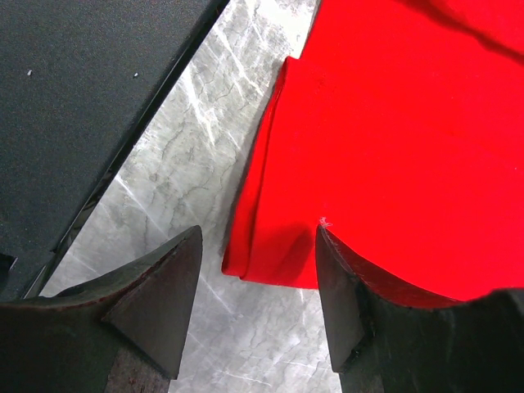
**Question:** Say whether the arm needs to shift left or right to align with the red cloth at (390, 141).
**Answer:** right

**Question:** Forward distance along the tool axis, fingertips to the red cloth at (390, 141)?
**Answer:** ~4.4 cm

